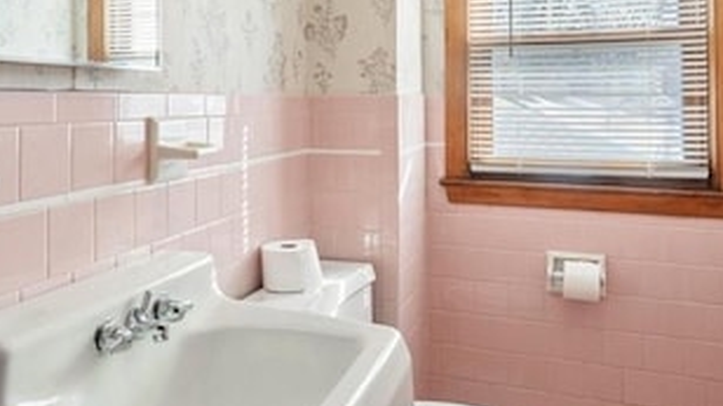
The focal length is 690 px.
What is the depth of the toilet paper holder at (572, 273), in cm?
221.1
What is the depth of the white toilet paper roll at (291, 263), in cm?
175.6
